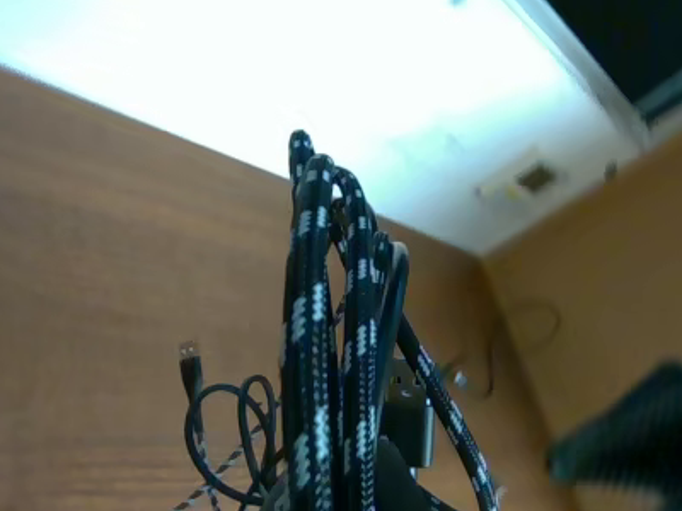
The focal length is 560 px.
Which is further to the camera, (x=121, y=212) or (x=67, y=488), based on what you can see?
(x=121, y=212)

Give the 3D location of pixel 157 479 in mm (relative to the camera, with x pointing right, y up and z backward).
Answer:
(-149, -183, -448)

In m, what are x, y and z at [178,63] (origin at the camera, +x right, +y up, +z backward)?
(-0.173, 0.204, -0.601)

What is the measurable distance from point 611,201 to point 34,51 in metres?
0.95

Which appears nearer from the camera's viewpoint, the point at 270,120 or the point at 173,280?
the point at 173,280

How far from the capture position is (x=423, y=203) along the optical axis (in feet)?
3.12

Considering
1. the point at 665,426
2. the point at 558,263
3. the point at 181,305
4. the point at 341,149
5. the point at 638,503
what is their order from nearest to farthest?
the point at 665,426 < the point at 181,305 < the point at 341,149 < the point at 638,503 < the point at 558,263

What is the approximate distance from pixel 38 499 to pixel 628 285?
0.94 metres

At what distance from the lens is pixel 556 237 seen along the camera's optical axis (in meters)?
1.09

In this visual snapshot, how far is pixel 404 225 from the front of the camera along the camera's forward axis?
99.5cm

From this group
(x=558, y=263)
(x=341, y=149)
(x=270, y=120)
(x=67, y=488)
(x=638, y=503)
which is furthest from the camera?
(x=558, y=263)

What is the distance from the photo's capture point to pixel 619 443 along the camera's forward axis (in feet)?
0.76

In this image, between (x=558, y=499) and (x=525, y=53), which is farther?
(x=558, y=499)

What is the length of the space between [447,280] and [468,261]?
0.431 ft

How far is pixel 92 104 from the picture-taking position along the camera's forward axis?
24.19 inches

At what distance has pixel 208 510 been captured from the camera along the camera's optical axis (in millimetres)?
464

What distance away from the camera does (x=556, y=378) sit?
3.356 ft

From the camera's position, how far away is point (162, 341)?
0.52m

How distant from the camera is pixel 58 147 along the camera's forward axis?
0.55 meters

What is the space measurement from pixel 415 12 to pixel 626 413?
0.51 m

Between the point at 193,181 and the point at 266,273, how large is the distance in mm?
139

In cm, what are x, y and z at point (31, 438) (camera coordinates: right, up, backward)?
(-22.3, -13.3, -40.0)

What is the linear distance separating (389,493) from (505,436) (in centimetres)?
87.2
